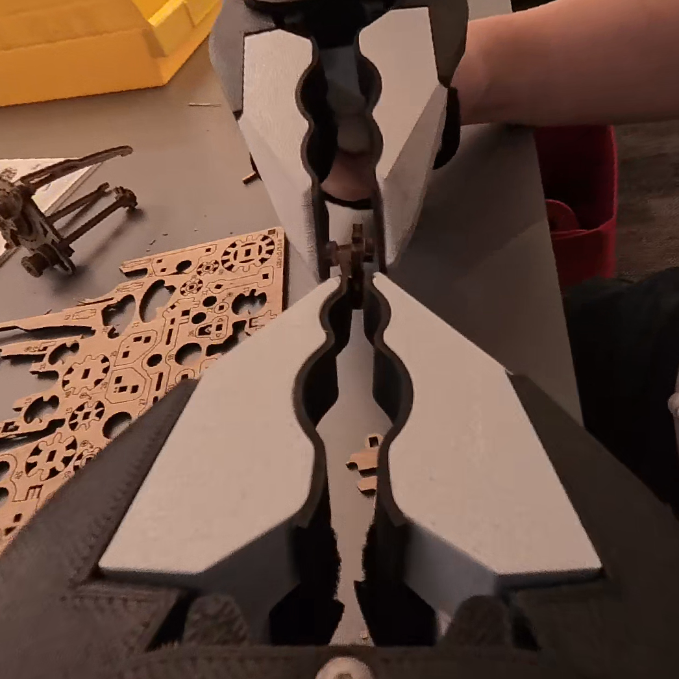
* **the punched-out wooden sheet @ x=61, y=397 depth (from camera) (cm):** 25
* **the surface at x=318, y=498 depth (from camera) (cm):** 8
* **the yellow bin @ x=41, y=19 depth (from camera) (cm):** 44
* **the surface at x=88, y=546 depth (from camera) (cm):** 7
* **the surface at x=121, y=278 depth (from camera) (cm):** 30
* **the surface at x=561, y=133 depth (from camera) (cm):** 107
